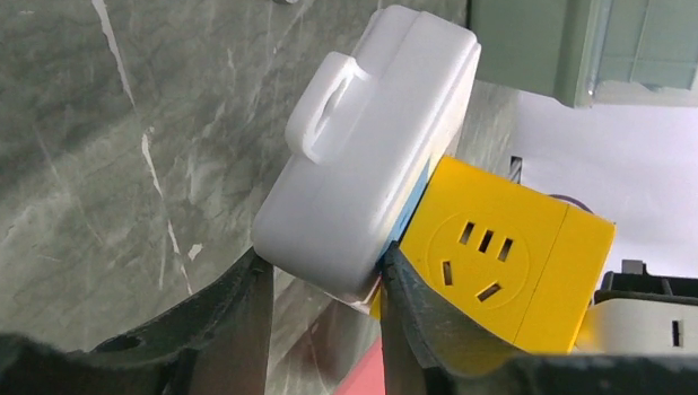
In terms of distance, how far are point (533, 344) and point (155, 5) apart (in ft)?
0.571

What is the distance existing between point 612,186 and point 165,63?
74.7cm

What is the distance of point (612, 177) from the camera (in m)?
0.751

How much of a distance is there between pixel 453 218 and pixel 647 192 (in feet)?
2.346

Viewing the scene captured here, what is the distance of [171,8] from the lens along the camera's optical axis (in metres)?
0.187

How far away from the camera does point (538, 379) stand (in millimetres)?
34

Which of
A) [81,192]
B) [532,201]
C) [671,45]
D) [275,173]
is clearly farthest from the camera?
[671,45]

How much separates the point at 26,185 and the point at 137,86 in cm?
5.2

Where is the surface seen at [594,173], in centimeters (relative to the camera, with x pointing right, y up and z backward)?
(38.7, 3.8, -76.4)

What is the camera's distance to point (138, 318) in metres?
0.209

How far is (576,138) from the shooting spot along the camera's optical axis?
753 mm

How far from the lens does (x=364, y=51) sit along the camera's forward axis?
4.98 inches

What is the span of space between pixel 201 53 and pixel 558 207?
0.152 m

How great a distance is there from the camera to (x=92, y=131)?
0.172 meters

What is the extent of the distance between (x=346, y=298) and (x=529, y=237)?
0.061 m

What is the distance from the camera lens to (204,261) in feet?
0.773

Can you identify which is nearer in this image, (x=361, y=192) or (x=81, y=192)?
(x=361, y=192)

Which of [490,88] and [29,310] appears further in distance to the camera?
[490,88]

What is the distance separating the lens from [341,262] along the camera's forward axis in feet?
0.388

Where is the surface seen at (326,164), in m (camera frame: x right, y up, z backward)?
(-0.005, 0.008, -0.121)

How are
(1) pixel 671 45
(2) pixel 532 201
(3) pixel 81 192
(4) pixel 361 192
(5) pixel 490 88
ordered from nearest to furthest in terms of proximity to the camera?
(4) pixel 361 192 → (2) pixel 532 201 → (3) pixel 81 192 → (1) pixel 671 45 → (5) pixel 490 88

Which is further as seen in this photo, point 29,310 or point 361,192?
point 29,310

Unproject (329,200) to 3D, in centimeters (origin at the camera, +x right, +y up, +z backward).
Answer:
(-0.5, -0.1, -12.0)
